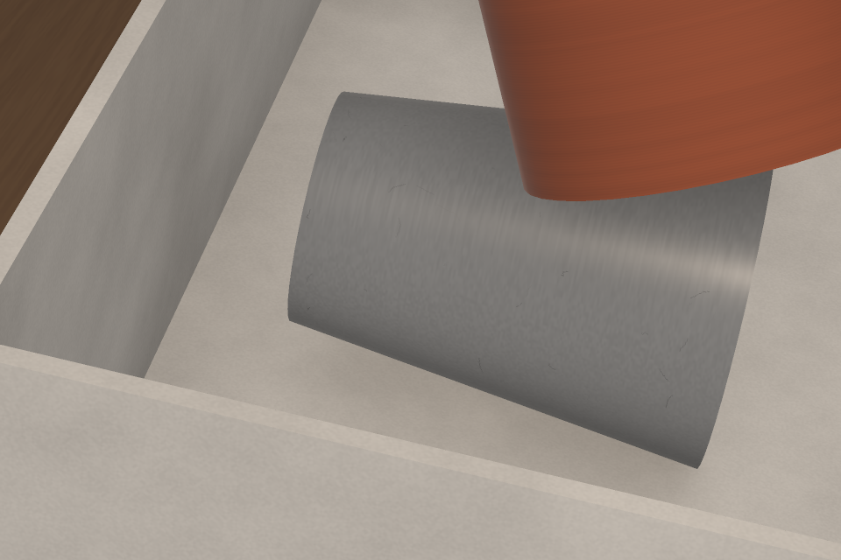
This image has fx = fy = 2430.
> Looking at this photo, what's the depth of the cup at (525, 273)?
Maybe 0.559 m.
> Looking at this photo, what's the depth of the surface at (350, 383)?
Maybe 0.609 m.
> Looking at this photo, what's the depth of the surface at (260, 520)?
Maybe 0.419 m.
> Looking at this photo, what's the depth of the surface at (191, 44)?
Maybe 0.558 m.
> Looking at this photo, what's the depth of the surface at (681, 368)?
Maybe 0.555 m.
